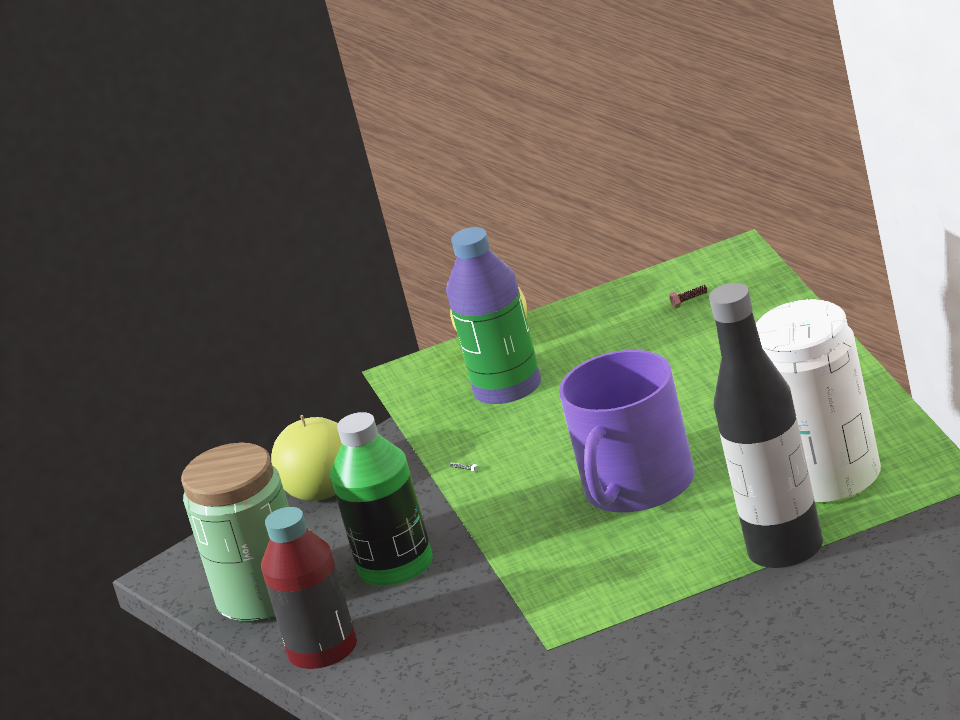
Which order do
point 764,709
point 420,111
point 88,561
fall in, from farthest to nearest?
1. point 420,111
2. point 88,561
3. point 764,709

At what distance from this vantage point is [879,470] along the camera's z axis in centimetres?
317.2

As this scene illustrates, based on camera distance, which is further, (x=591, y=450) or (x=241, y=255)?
(x=241, y=255)

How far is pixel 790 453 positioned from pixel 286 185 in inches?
32.91

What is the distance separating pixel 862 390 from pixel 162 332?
82.3cm

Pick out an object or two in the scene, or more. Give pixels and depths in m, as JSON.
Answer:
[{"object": "bottle", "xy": [490, 322], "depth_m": 3.368}]

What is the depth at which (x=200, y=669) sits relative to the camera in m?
3.844

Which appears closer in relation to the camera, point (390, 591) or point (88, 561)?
point (390, 591)

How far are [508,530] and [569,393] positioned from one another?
121 mm

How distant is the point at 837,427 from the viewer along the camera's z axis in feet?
10.242

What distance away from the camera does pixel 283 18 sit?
3685mm

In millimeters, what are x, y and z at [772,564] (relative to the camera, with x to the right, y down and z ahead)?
(226, 158, 3100)

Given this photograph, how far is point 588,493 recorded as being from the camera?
3235mm

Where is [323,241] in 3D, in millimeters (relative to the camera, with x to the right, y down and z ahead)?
(-148, -112, 3786)

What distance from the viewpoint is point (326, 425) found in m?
3.319

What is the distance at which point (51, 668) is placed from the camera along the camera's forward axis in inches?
147.13

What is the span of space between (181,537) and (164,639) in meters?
0.102

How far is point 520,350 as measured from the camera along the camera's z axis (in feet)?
11.127
